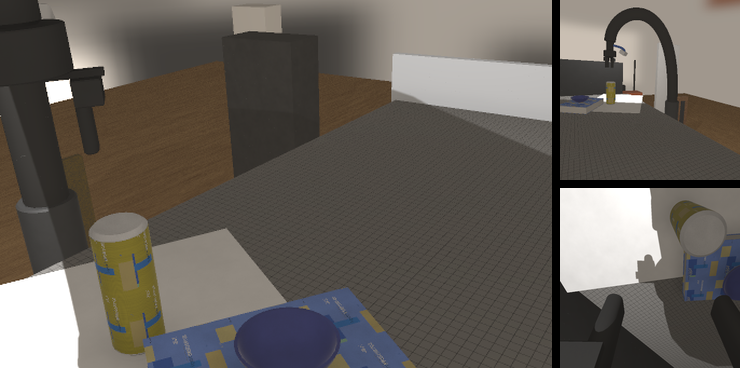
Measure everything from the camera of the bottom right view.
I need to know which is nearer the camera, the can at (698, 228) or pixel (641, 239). the can at (698, 228)
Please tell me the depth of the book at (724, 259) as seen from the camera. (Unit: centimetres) 28.4cm
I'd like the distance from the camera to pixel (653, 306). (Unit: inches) 15.7in
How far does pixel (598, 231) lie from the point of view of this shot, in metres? 0.294m
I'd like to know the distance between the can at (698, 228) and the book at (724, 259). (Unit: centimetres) 16.2cm
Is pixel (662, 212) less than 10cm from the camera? no
